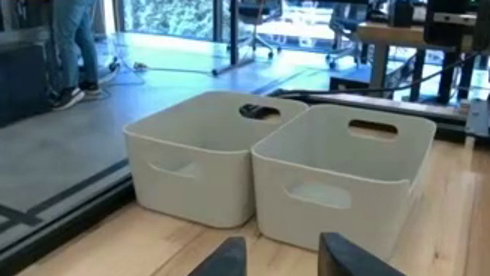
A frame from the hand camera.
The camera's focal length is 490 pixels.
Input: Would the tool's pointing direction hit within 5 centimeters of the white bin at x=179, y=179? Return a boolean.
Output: False
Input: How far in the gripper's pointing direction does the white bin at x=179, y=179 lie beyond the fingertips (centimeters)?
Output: 32.9 centimeters
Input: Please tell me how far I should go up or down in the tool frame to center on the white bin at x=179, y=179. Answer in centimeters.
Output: Down: 10.7 centimeters
